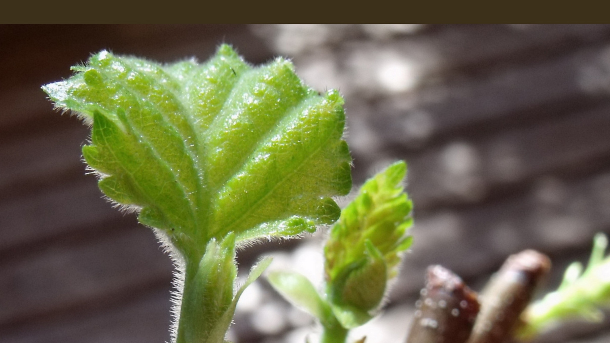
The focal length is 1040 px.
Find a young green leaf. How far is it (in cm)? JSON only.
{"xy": [211, 145], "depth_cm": 9.6}
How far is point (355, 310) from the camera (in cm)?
10.0
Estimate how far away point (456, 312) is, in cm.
11.8
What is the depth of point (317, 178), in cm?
9.6
